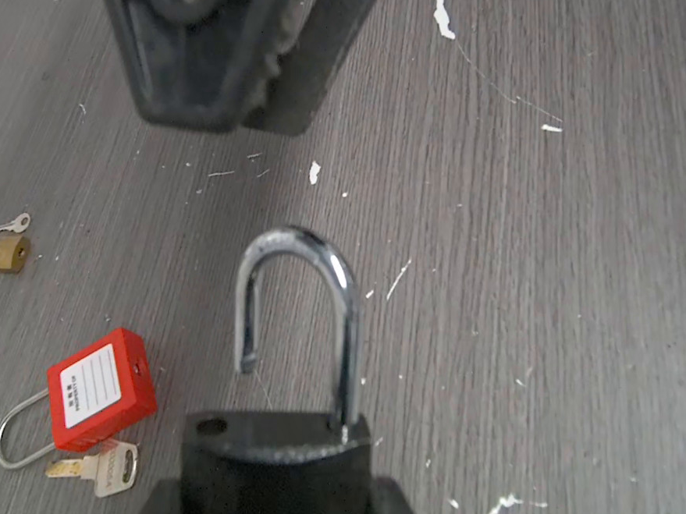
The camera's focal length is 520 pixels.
Ranking the red padlock at (102, 388) and the small brass padlock at (8, 253) by distance from the camera, which comes out farther? That would be the small brass padlock.
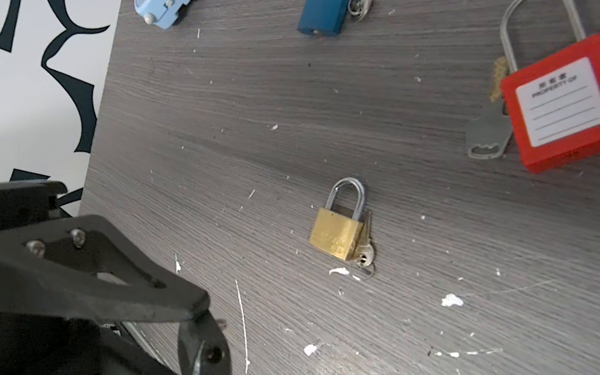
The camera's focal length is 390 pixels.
Ranking the blue padlock at (322, 9) and the spot at pixel (365, 270) by distance from the camera, which comes out farther? That would be the blue padlock at (322, 9).
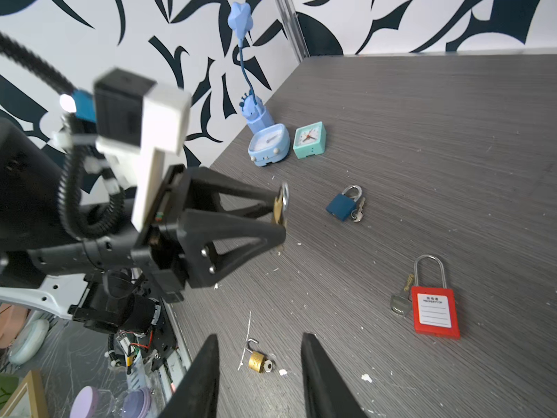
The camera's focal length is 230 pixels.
Ranking the red padlock at (436, 311) and the spot at pixel (28, 19) by distance from the camera, which comes out farther? That would be the spot at pixel (28, 19).
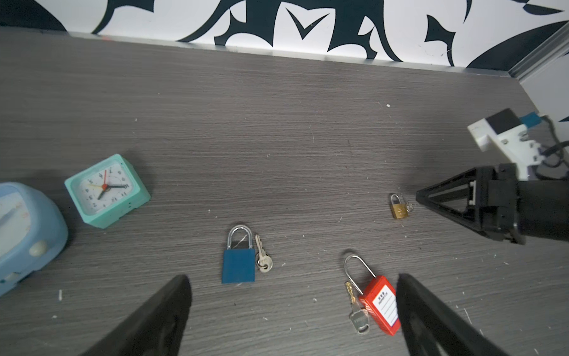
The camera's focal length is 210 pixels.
Ranking the spot at pixel (199, 52) and the teal clock at (106, 191) by distance from the camera, which comes out farther? That would be the spot at pixel (199, 52).
